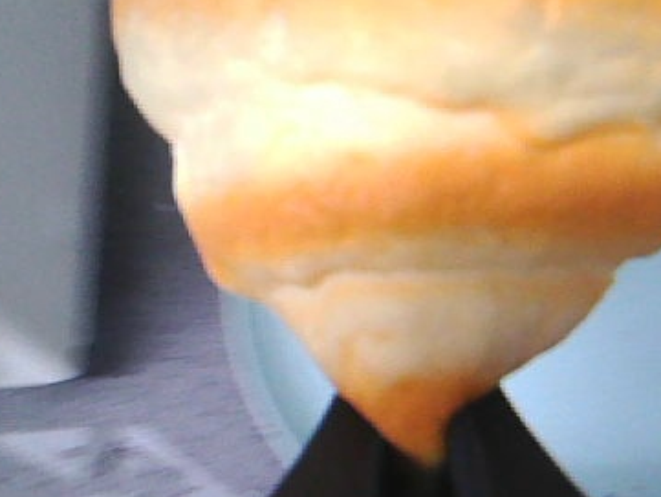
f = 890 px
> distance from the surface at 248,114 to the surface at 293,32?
0.011m
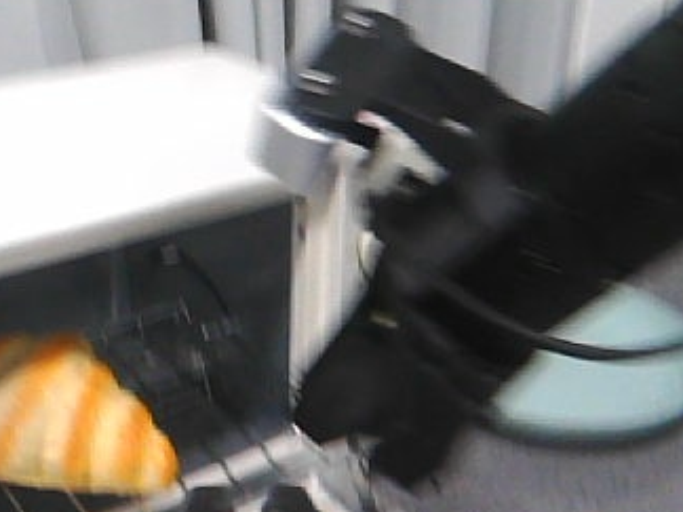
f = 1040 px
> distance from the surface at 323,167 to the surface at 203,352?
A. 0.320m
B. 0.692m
A. 0.320m
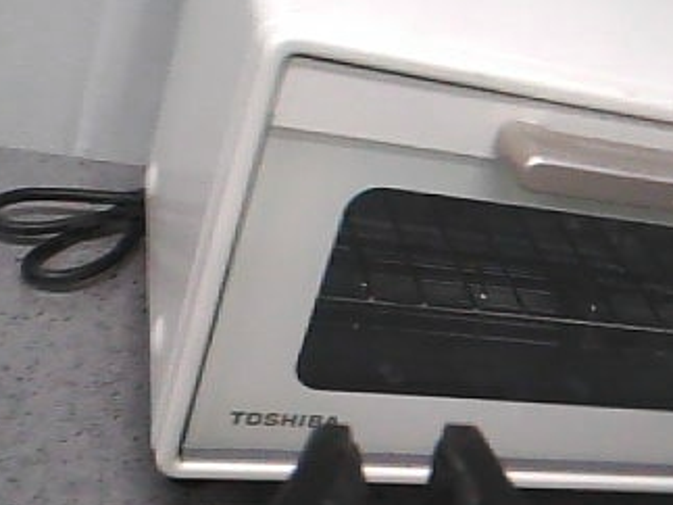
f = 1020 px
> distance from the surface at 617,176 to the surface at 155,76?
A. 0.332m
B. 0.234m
A. 0.332m
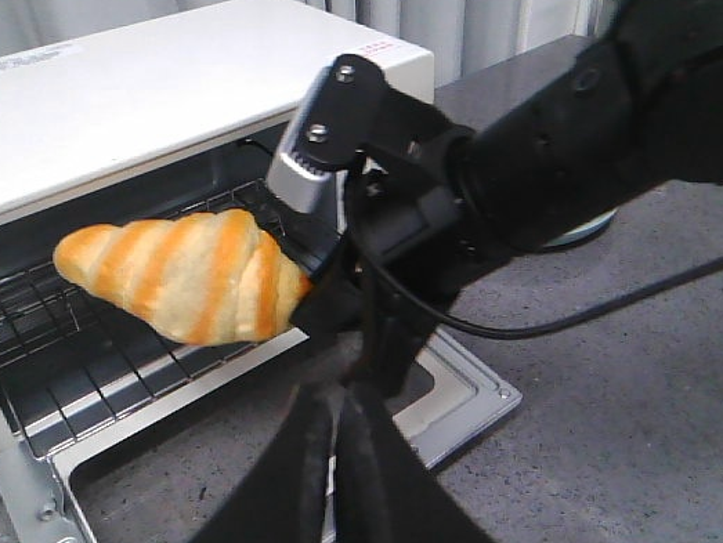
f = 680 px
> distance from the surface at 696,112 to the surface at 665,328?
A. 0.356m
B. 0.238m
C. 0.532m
A. 0.356m
